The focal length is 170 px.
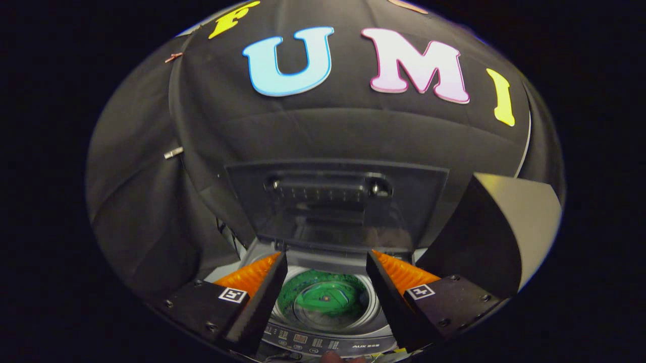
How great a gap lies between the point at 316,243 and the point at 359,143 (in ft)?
1.218

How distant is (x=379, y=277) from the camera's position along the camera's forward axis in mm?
104

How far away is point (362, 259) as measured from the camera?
28.8 centimetres

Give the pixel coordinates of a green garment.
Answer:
(323, 297)

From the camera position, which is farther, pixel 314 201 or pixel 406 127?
pixel 406 127

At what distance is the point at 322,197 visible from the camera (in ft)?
0.776

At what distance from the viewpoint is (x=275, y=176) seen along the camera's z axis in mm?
238

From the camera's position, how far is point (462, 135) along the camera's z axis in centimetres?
40.2

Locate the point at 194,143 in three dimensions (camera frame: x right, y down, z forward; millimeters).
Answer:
(-661, -255, 592)

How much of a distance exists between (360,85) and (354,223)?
0.437 meters

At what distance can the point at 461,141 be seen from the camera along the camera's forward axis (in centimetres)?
41.7

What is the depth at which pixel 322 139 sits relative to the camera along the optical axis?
51.7 centimetres

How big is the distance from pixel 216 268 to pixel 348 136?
1.308 metres

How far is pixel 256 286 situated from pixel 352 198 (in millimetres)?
175

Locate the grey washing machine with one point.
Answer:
[328,343]

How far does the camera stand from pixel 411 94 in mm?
372

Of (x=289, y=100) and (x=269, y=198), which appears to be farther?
(x=289, y=100)

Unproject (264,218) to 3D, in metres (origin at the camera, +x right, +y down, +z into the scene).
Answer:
(-0.125, 0.068, 0.304)
